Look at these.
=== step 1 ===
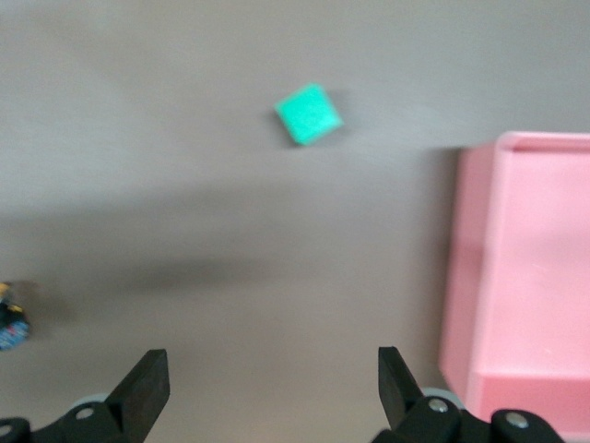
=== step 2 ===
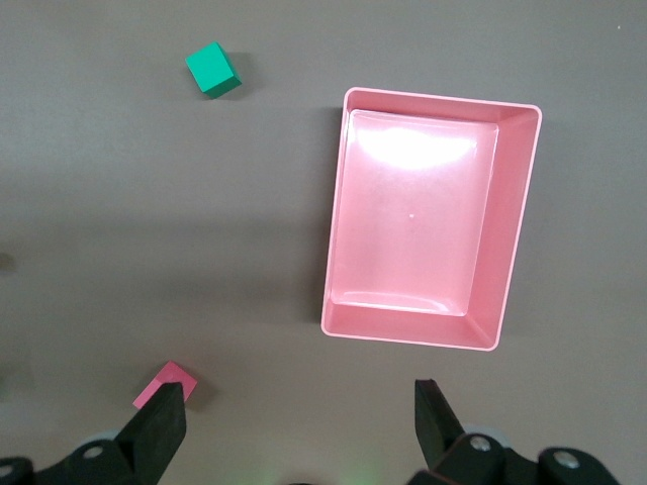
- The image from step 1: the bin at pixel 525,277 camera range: 459 millimetres.
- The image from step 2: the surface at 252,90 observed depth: 569 millimetres.
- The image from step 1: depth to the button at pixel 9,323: 443 millimetres.
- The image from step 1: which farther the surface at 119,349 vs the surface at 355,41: The surface at 119,349.
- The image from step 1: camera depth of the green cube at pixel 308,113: 382 millimetres.
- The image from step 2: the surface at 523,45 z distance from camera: 547 millimetres.
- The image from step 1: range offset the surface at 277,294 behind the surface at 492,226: 113 millimetres.
